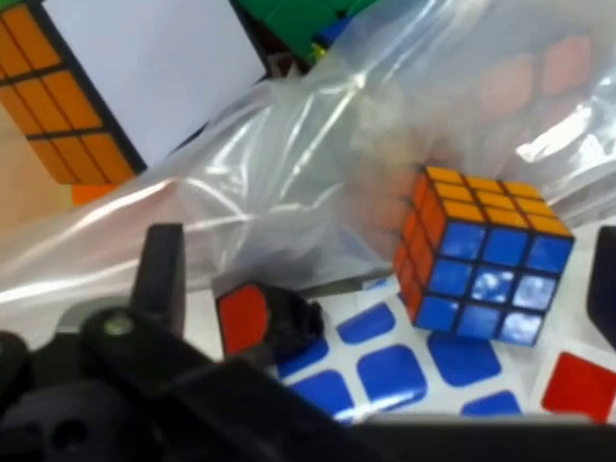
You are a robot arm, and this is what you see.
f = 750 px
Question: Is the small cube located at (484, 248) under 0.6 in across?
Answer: no

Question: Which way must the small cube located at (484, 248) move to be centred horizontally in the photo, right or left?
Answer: left

